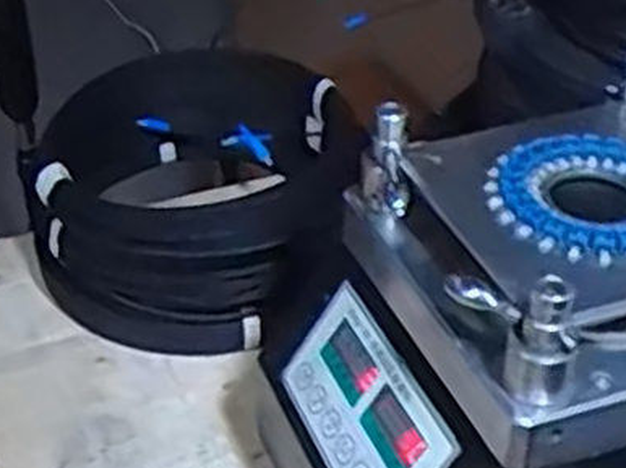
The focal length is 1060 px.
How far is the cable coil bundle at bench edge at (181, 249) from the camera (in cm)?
98.8
